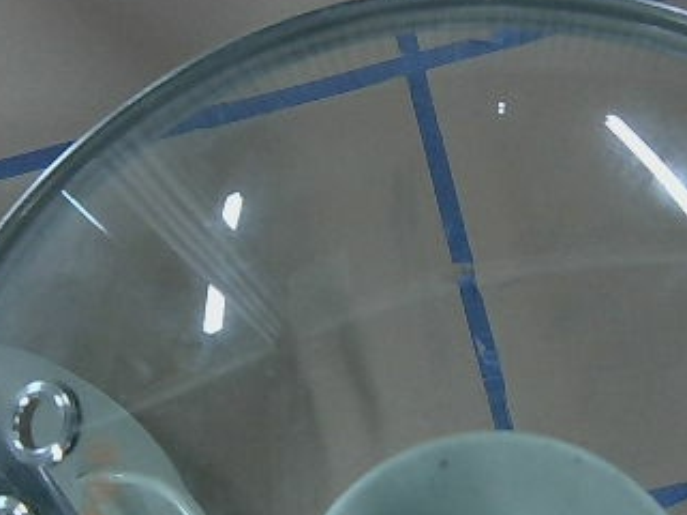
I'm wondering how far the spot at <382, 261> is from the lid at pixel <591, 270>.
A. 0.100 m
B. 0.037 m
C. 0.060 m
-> A
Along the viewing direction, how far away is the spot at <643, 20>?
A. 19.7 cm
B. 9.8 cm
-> A
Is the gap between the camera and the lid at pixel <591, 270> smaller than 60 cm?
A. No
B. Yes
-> B
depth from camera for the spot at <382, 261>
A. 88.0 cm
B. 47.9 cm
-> B
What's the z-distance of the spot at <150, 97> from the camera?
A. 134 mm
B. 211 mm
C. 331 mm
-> B
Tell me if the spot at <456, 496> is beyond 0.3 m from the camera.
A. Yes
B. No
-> B
